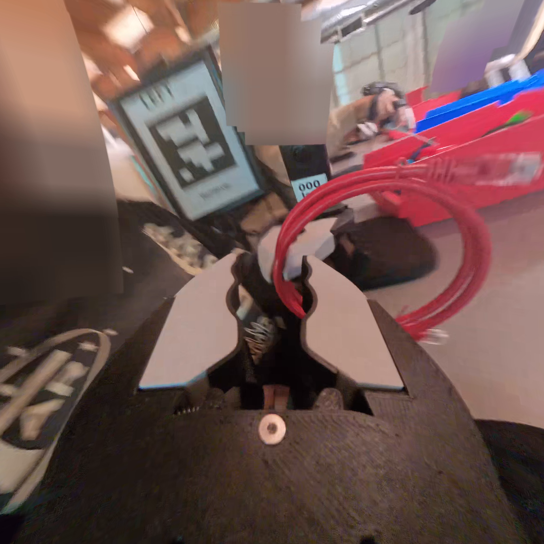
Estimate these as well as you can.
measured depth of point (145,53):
379 cm
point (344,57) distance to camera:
472 cm
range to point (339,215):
22 cm
